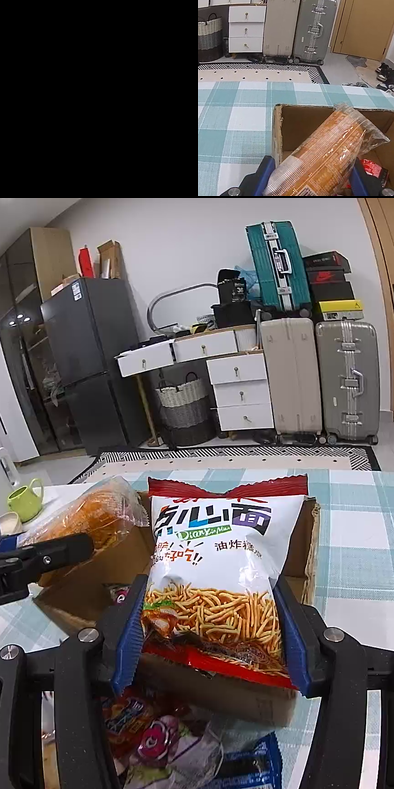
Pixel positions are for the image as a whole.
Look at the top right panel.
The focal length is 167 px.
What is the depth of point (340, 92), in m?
0.54
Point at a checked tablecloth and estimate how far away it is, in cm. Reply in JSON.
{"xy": [207, 131], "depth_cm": 31.2}
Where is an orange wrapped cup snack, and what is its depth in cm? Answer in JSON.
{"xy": [323, 155], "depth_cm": 11.0}
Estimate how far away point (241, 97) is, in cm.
42.2
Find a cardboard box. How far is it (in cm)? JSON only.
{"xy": [277, 136], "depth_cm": 19.4}
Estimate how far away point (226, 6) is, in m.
1.39
